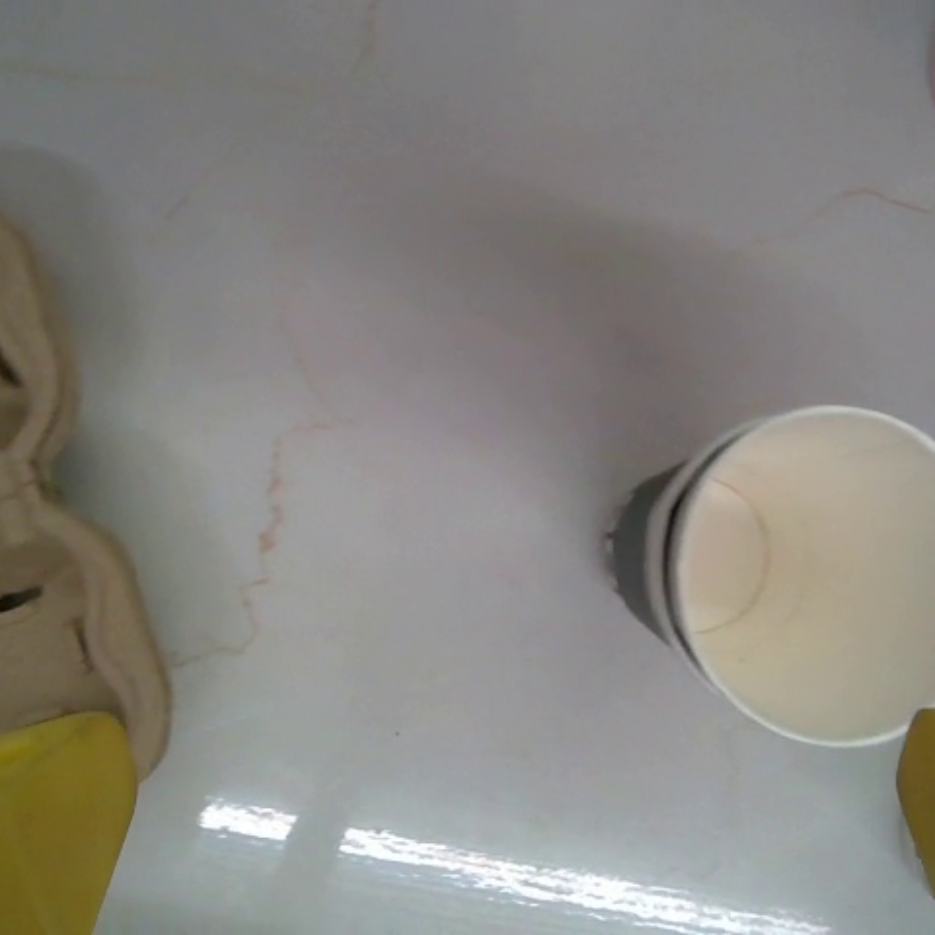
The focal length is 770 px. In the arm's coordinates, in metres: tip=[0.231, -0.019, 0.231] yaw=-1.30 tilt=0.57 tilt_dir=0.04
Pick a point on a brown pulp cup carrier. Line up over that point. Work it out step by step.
Brown pulp cup carrier: at (14, 624)
Spot straight below the gripper: (435, 608)
Error right in the picture ~ -0.149 m
Error up in the picture ~ -0.001 m
Picture right, in the arm's axes = (cos(yaw), sin(yaw)) = (cos(-1.30), sin(-1.30)) = (0.267, -0.964)
Picture up, in the arm's axes = (-sin(yaw), cos(yaw)) = (0.964, 0.267)
Move = error right * picture right + error up * picture up = -0.149 * (0.267, -0.964) + (-0.001) * (0.964, 0.267) = (-0.041, 0.143) m
Target = tip + move = (0.231, -0.019) + (-0.041, 0.143) = (0.190, 0.124) m
Length of the move = sqrt((-0.041)**2 + 0.143**2) = 0.149 m
Already lined up (within 0.02 m)? 0.149 >= 0.02, so no
